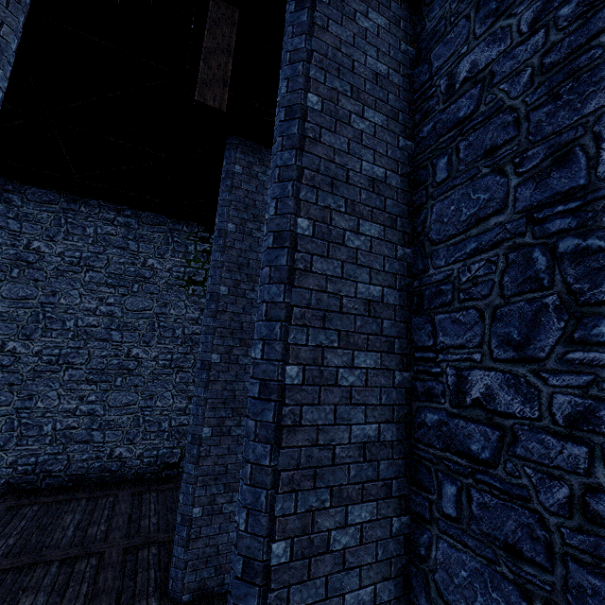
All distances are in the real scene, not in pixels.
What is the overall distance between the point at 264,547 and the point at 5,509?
1028 cm

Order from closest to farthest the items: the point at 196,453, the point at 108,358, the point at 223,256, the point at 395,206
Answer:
the point at 395,206
the point at 196,453
the point at 223,256
the point at 108,358

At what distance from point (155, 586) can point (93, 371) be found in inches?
281

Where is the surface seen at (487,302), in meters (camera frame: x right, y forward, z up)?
(1.72, 2.82, 0.00)

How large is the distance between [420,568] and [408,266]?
3212mm

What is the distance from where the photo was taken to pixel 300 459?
9.19ft

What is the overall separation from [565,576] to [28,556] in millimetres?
9641

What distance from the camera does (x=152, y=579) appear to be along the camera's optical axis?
20.3 ft

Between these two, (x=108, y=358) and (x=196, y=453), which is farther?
(x=108, y=358)

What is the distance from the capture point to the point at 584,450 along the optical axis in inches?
81.2

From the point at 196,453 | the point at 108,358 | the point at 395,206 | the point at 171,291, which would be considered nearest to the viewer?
the point at 395,206

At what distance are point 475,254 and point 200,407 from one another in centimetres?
573

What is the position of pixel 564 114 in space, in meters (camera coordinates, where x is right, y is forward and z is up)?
(2.13, 2.46, 1.53)

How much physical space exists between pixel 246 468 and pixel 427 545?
6.57 ft

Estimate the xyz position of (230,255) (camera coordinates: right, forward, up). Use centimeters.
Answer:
(-166, 695, 107)

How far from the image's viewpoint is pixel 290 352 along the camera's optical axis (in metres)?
2.90

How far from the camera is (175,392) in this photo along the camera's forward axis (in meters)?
11.6

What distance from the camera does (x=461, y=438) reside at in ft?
9.39

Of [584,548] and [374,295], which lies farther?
[374,295]

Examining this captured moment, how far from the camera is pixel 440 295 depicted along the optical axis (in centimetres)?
331

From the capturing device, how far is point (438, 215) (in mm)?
3498

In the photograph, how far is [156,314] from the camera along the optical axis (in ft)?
38.4
